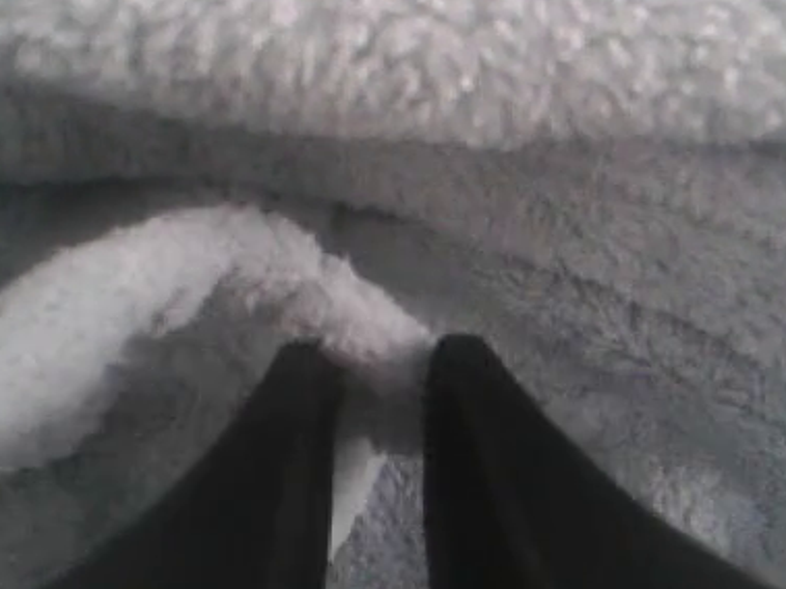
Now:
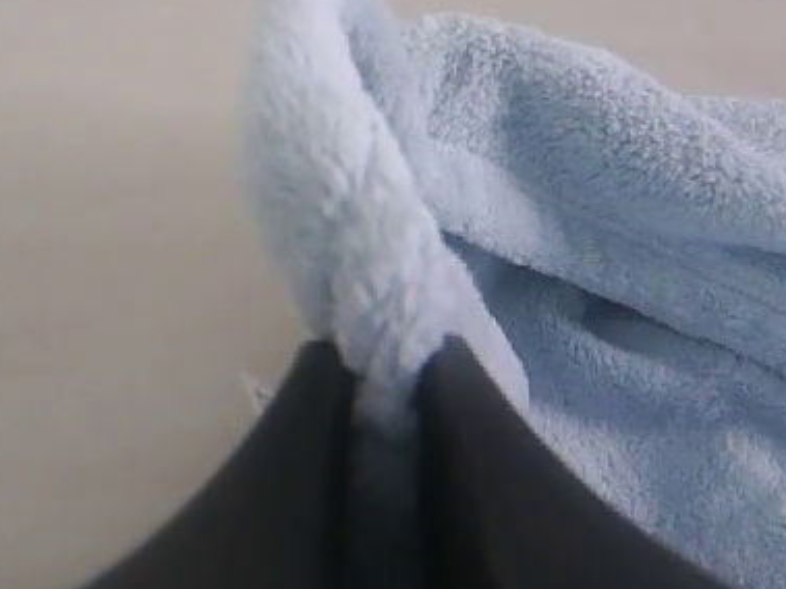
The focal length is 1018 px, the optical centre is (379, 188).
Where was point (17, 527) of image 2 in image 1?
out of view
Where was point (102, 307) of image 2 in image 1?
out of view
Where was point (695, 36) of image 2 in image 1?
out of view
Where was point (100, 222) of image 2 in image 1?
out of view
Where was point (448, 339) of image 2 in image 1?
moved
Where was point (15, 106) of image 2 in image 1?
out of view
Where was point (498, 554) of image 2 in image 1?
on the gripper
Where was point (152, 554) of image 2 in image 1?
on the gripper
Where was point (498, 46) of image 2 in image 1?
out of view
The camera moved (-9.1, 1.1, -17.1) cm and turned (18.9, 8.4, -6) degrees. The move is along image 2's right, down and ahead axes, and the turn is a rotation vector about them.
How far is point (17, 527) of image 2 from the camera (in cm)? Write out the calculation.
Match in image 1: out of view, so can't triangulate
Estimated depth: about 24.8 cm
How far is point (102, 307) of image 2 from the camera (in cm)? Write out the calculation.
Match in image 1: out of view, so can't triangulate
Estimated depth: about 28.2 cm
